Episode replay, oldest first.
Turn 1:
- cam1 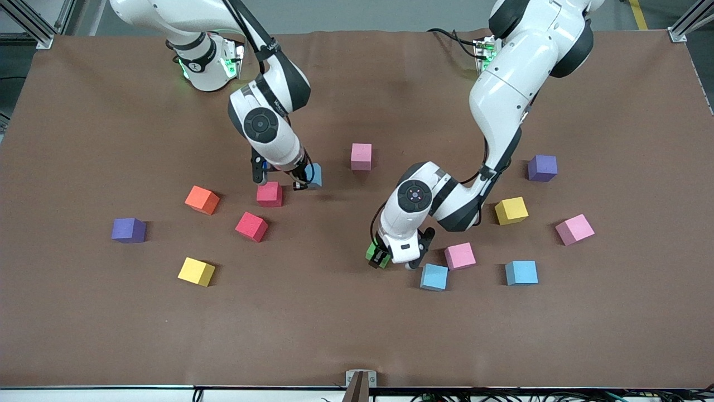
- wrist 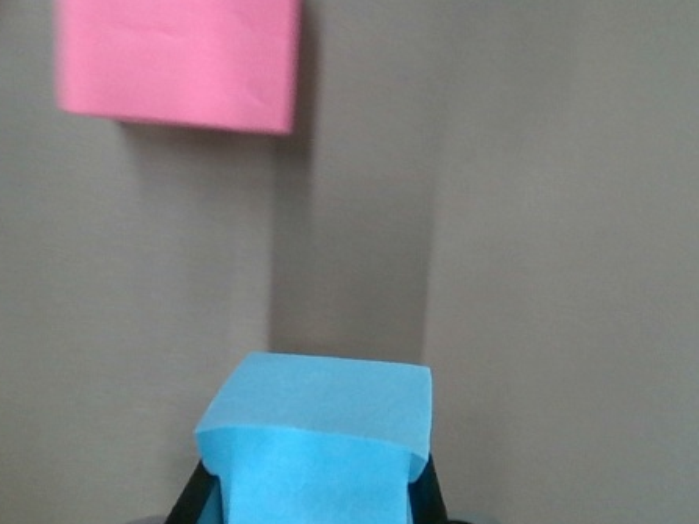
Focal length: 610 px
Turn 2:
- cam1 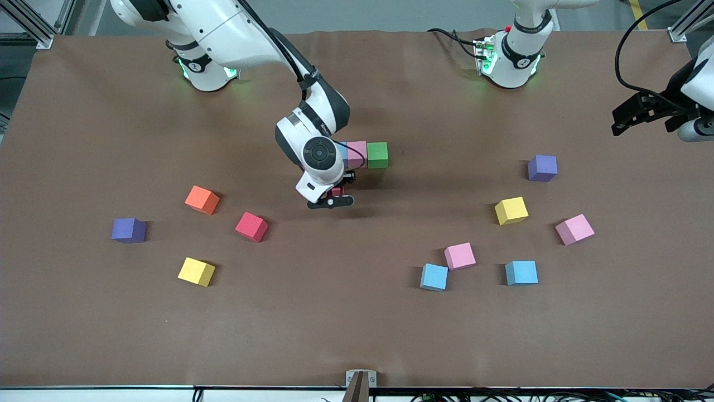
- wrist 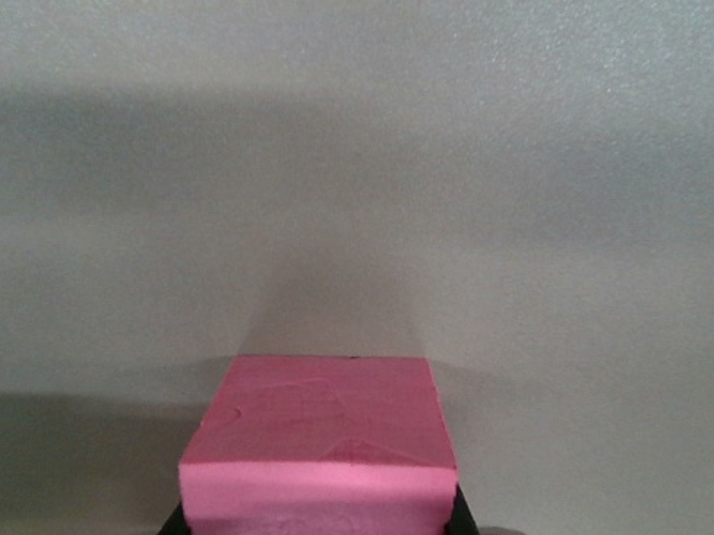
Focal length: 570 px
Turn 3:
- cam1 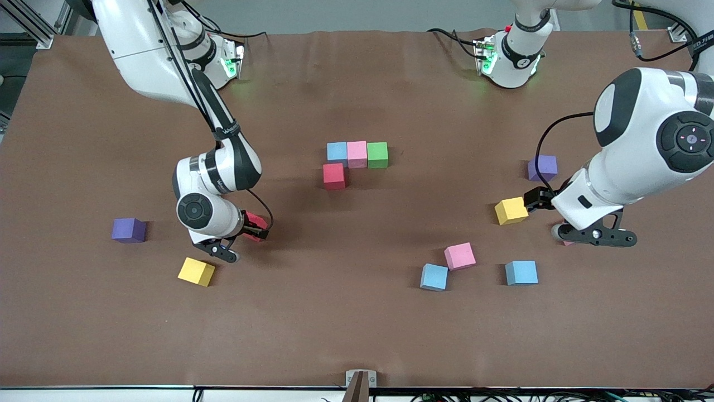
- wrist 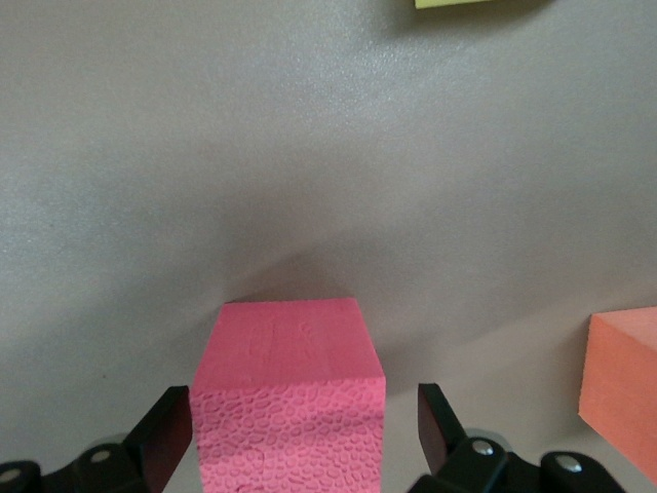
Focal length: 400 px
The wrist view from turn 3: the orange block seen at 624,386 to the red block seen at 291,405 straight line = 15.9cm
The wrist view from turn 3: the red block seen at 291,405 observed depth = 12.1cm
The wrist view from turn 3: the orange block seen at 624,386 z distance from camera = 18.0cm
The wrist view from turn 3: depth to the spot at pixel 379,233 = 17.2cm
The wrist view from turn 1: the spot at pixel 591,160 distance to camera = 23.5cm
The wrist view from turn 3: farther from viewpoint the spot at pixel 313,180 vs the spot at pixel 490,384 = the spot at pixel 490,384
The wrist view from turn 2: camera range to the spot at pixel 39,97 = 14.9cm
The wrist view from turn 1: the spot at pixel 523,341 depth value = 24.8cm
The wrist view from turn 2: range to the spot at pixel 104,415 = 17.7cm
